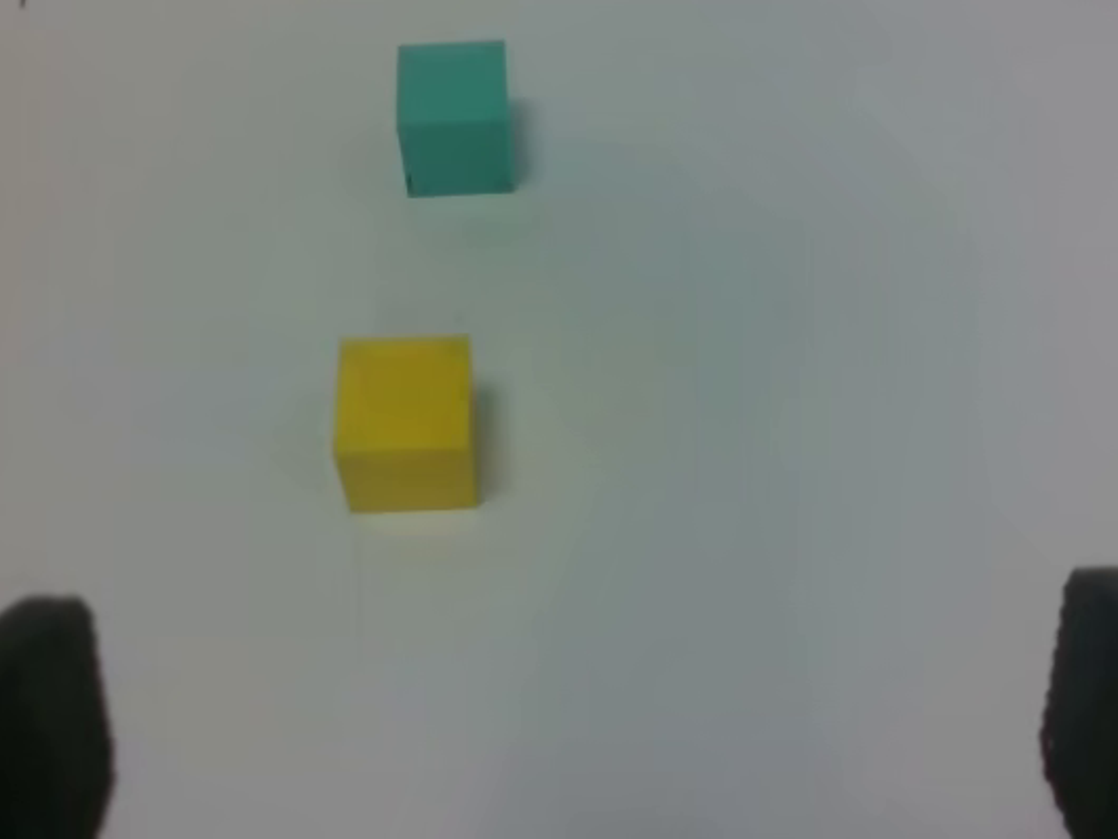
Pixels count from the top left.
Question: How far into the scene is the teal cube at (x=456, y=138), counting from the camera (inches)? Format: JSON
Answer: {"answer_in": 17.2}

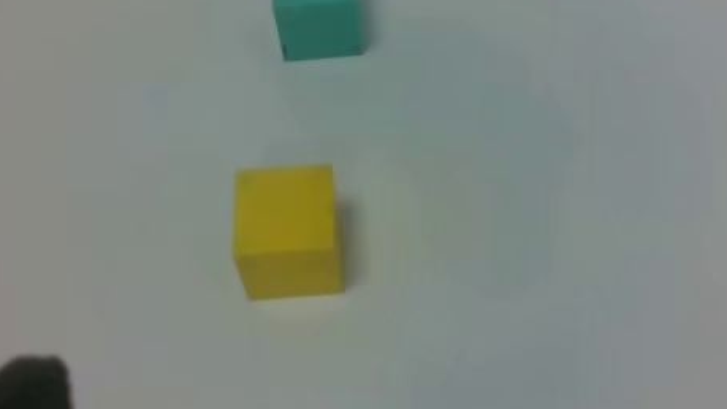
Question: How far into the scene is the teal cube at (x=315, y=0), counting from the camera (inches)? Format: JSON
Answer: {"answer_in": 17.0}

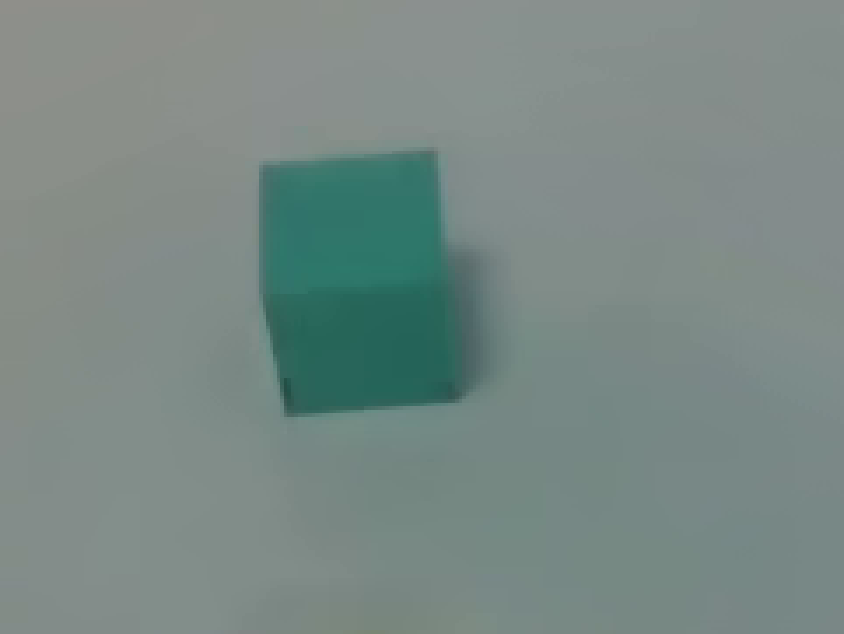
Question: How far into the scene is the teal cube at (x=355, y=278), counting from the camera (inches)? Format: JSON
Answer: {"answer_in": 17.0}

